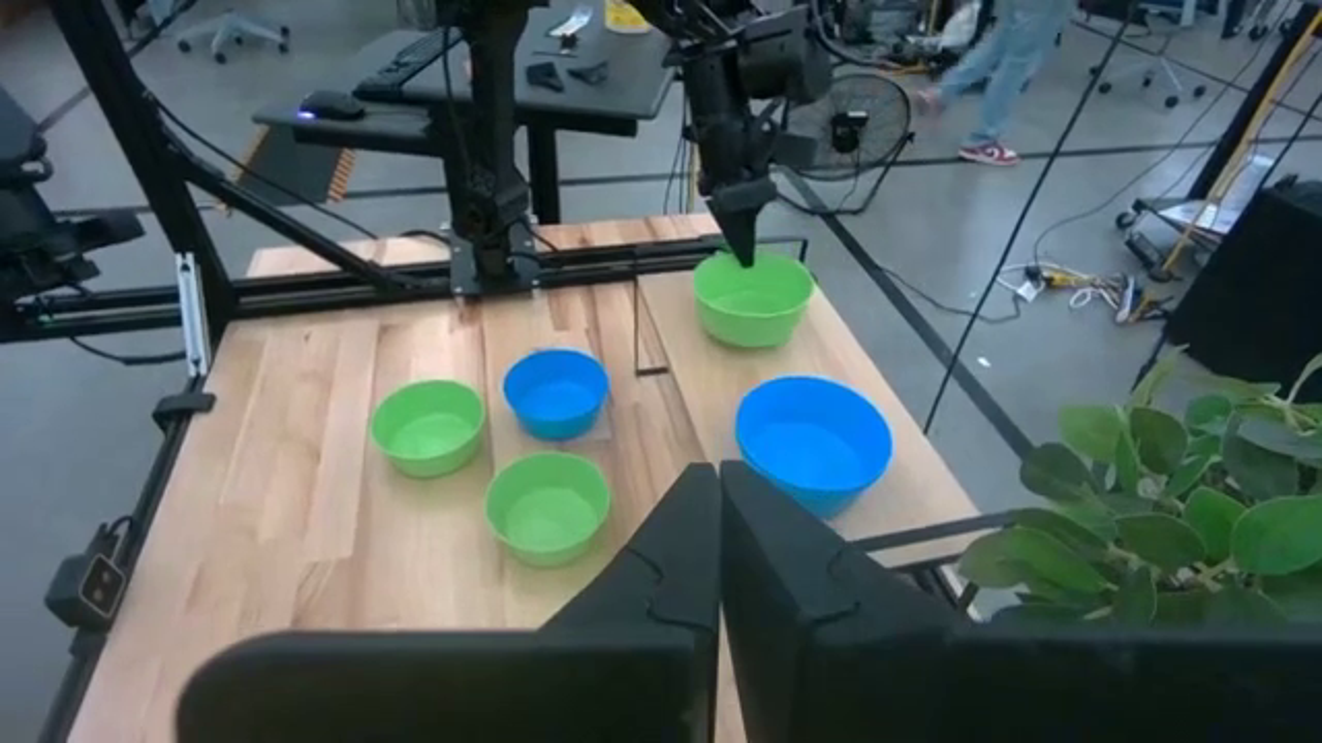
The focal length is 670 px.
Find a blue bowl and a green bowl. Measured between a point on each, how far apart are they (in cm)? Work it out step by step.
Blue bowl: at (810, 426), depth ≈ 56.3 cm
Green bowl: at (548, 494), depth ≈ 69.3 cm
Gap in the image plane ≈ 25.4 cm
Depth gap = 69.3 - 56.3 = 13.0 cm
Straight-line distance = √(gap in the image plane² + depth gap²) = √(25.4² + 13.0²) = 28.5 cm
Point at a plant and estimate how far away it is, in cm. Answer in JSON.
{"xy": [1172, 539], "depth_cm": 29.2}
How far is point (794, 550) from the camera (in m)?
0.07
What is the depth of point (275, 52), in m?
4.20
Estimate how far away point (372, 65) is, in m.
1.41
